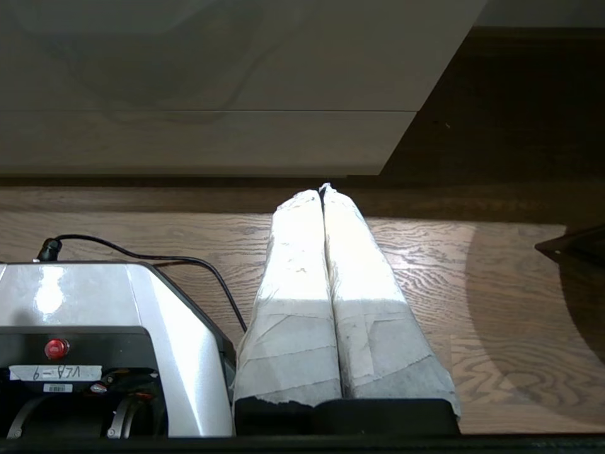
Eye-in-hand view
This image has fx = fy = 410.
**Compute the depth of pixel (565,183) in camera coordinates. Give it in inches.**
34 in

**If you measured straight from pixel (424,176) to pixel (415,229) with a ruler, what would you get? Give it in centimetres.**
11 cm

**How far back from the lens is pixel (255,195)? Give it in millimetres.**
846 mm

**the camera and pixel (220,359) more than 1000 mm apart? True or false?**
False

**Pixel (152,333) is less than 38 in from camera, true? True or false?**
True

